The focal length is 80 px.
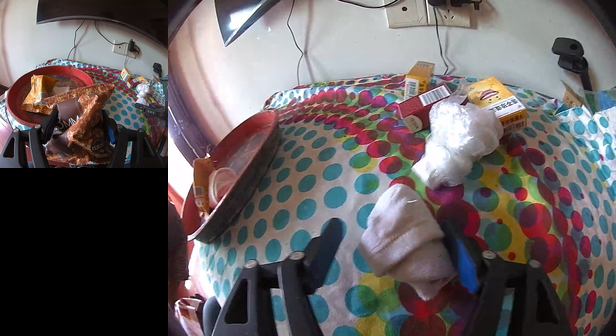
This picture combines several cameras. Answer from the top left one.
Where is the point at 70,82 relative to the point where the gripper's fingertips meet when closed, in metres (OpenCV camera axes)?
(-0.048, -0.051, 0.206)

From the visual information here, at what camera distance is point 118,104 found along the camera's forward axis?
0.254m

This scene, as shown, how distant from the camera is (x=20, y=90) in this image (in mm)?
252

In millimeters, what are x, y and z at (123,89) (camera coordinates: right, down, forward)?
(178, 25, 329)

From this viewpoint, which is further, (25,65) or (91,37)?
(25,65)

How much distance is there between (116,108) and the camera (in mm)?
236

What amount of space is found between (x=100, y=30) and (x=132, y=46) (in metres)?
0.218

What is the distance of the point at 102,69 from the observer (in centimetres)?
42.9

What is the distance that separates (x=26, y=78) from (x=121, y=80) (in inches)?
18.73

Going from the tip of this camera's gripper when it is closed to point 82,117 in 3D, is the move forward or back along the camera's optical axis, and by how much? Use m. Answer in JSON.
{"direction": "back", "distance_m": 0.048}

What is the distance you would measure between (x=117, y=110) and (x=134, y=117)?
0.066m

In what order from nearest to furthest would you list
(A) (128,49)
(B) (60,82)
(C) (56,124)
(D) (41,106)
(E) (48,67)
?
(C) (56,124) < (D) (41,106) < (B) (60,82) < (E) (48,67) < (A) (128,49)

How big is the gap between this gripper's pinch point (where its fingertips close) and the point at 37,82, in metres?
0.144

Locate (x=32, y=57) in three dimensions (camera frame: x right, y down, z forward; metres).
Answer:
(-0.463, -0.250, 0.586)

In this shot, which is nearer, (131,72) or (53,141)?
(53,141)

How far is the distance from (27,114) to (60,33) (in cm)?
52.8

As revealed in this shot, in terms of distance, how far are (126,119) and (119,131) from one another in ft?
0.584

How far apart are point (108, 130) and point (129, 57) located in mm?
548

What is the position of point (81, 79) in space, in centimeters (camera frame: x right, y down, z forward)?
(-1.0, -2.1, 35.3)

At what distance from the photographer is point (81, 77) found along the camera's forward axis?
0.354 metres

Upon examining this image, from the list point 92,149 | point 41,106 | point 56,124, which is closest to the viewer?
point 92,149

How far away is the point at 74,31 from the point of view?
443 millimetres

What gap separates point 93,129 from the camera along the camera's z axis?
3.09 inches

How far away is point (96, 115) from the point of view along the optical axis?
0.086 metres

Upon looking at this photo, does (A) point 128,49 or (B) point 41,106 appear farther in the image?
(A) point 128,49

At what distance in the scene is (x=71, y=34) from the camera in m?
0.455

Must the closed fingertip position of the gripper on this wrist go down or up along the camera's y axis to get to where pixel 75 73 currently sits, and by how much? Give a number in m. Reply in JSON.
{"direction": "up", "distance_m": 0.094}
